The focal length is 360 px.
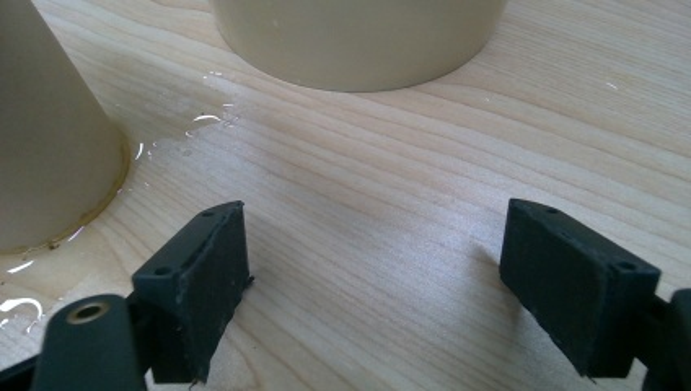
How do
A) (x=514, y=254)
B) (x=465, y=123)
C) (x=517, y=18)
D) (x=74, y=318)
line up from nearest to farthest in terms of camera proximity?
1. (x=74, y=318)
2. (x=514, y=254)
3. (x=465, y=123)
4. (x=517, y=18)

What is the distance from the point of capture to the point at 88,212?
110 millimetres

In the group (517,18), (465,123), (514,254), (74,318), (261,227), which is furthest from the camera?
(517,18)

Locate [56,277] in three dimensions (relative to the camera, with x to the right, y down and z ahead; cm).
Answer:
(-8.4, 2.4, 10.2)

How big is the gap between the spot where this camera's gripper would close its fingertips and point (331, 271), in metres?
0.022

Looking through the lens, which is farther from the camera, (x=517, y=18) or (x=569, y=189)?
(x=517, y=18)

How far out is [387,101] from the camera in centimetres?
13.7

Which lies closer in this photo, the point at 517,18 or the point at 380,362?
the point at 380,362

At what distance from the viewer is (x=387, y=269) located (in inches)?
4.12

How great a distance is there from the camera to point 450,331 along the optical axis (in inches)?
3.78

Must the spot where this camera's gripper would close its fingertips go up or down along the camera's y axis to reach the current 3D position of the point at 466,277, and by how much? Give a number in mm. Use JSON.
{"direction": "down", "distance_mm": 18}

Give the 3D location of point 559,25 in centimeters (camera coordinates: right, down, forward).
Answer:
(9.8, -7.8, 16.1)

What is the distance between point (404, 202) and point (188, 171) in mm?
74

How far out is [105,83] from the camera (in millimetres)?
142

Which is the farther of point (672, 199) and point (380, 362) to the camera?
point (672, 199)

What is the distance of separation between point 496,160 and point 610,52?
3.28 inches

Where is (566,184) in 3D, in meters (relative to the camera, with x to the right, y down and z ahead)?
(0.075, -0.003, 0.119)

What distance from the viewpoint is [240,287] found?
9.5 centimetres

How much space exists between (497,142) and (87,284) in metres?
0.140

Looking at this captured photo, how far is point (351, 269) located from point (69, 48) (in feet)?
0.511

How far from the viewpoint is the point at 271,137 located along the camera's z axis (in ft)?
0.421

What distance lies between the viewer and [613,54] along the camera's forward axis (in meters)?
0.151

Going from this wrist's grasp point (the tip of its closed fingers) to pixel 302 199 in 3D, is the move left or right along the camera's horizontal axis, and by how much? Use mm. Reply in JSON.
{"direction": "left", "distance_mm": 23}

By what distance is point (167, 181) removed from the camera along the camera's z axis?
4.68 inches

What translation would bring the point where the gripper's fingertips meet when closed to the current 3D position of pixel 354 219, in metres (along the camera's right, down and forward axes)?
(-0.006, 0.001, 0.000)

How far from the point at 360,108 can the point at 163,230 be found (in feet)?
0.265

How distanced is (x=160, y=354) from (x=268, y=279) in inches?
1.72
